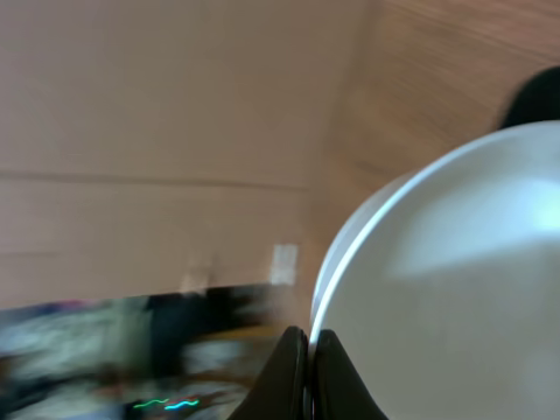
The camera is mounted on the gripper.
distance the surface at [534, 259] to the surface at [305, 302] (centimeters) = 35.1
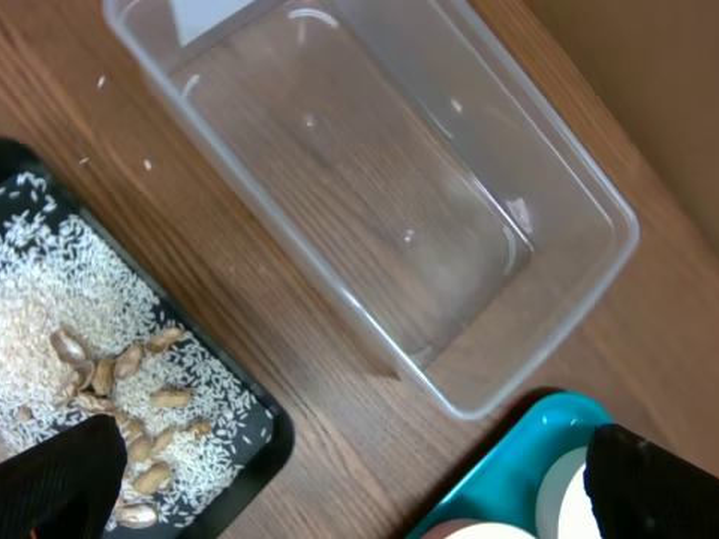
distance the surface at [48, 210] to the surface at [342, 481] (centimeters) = 27.4
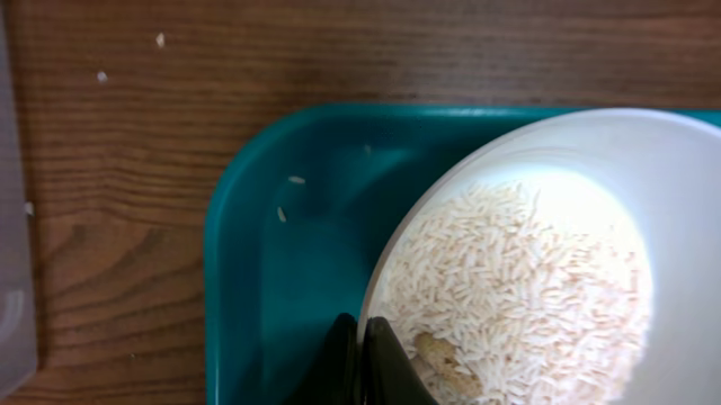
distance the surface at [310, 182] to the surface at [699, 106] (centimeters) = 14.0
